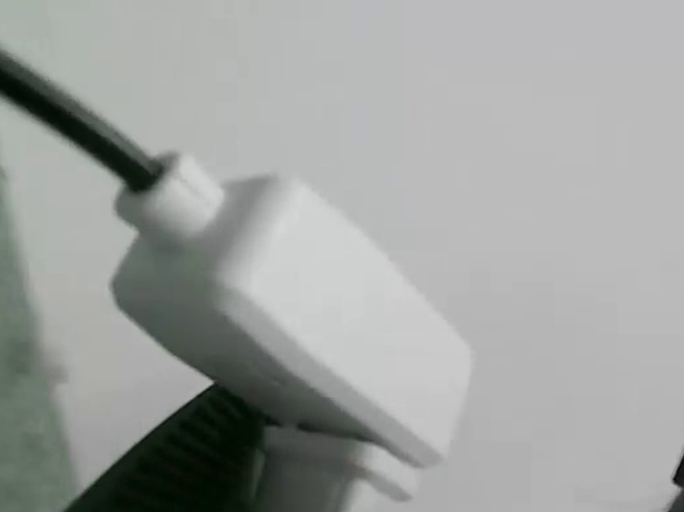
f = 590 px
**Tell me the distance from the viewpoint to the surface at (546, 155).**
296 millimetres.

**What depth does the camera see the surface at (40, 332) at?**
200 millimetres.

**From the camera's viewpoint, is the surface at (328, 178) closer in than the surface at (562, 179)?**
Yes.

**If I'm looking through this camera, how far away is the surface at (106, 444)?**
230 millimetres.

